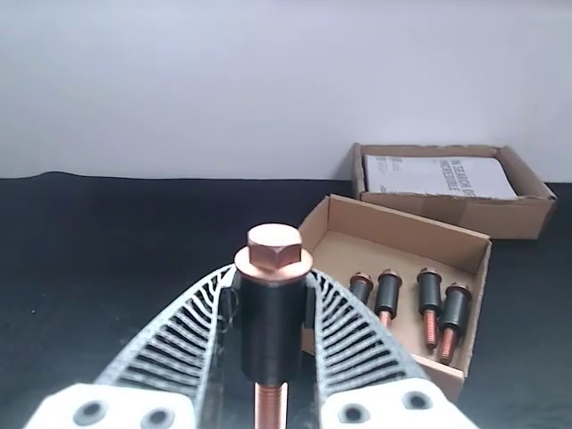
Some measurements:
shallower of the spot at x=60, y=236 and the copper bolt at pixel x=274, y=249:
copper bolt at pixel x=274, y=249
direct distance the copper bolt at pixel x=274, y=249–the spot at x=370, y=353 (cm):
4
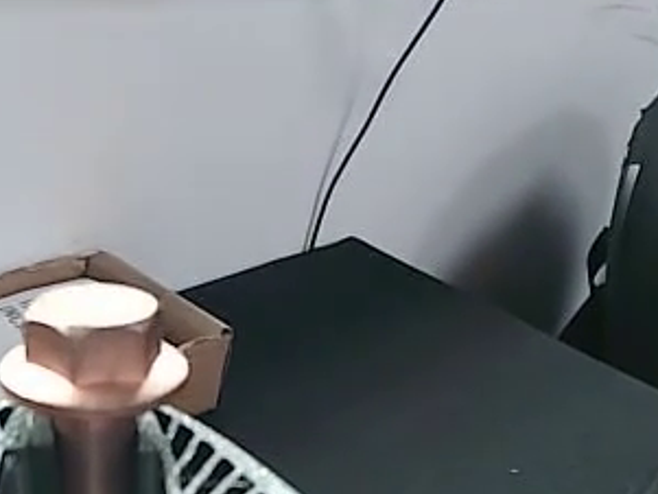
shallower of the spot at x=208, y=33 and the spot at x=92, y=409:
spot at x=92, y=409
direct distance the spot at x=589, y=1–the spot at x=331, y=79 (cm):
39
